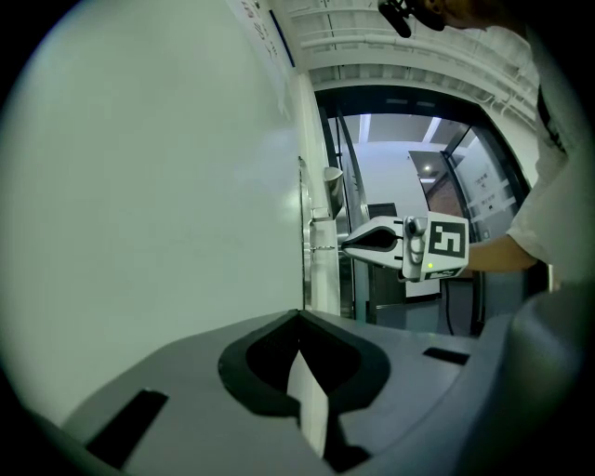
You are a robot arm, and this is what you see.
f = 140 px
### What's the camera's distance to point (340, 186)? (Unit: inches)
Around 7 inches.

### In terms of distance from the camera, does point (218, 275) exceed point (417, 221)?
No.

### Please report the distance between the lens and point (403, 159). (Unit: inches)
Around 117 inches.

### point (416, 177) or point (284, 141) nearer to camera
Point (284, 141).

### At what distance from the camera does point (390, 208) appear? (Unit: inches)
Around 114 inches.

